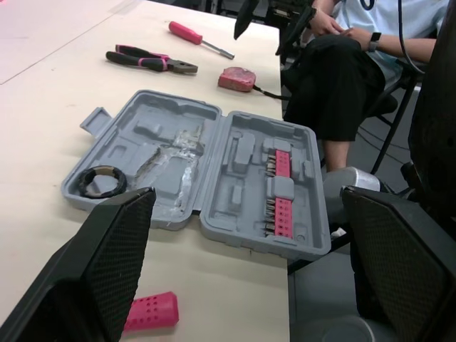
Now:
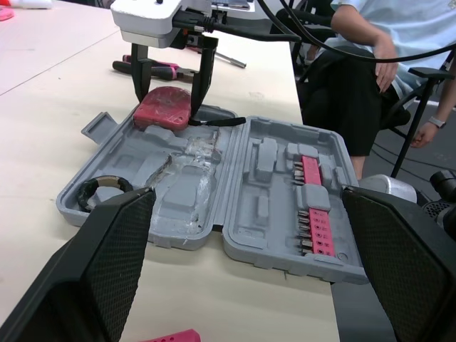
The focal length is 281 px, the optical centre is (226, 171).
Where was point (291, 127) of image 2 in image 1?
[269, 122]
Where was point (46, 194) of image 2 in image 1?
[50, 181]
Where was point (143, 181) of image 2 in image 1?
[135, 170]
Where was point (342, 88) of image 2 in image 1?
[330, 77]
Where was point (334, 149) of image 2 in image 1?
[306, 144]
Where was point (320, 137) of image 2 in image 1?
[296, 132]
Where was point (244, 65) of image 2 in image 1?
[232, 57]
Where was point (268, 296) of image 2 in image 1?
[235, 268]
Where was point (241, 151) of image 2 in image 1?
[222, 145]
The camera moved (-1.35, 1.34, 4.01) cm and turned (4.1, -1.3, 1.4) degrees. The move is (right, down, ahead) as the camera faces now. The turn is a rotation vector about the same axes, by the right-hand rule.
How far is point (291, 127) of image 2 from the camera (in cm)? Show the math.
Match in image 1: (269, 122)
Lens distortion: small
With the camera's turn undone = (269, 122) rotated by (-4.1, 1.3, -1.4) degrees = (274, 141)
Disparity in x = 274 - 291 = -17 px
Pixels from centre = 274 - 226 = 48 px
Depth = (focal length × move right - pixels from centre × move ahead) / disparity = (281 × (-1.35) - 48 × 4.01) / (-17) = (-379.35 - 192.48) / (-17) = -571.83 / (-17) = 33.6 cm
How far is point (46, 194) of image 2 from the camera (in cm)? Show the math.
Match in image 1: (50, 181)
Lens distortion: small
With the camera's turn undone = (50, 181) rotated by (-4.1, 1.3, -1.4) degrees = (58, 205)
Disparity in x = 58 - 46 = 12 px
Pixels from centre = 58 - 226 = -168 px
Depth = (focal length × move right - pixels from centre × move ahead) / disparity = (281 × (-1.35) - (-168) × 4.01) / 12 = (-379.35 - (-673.68)) / 12 = 294.33 / 12 = 24.5 cm
